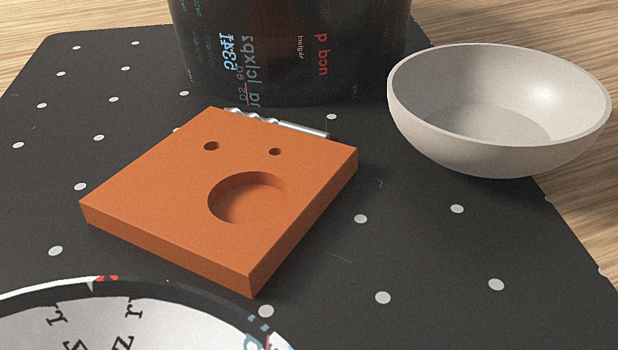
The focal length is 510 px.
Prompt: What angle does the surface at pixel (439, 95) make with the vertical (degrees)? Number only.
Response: 45

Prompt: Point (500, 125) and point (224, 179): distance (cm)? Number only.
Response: 13

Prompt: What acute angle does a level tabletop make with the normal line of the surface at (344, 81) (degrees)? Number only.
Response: 4

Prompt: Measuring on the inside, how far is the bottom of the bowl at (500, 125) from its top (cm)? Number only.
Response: 3

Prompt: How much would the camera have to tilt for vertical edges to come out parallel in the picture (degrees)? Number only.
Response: 38

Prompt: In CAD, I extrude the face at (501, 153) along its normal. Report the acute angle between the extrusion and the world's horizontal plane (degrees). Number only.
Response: 4

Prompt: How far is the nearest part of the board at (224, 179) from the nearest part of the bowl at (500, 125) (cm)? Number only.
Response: 2

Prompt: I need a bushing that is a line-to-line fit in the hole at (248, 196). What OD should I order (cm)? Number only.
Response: 3

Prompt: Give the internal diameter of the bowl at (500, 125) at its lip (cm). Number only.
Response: 9

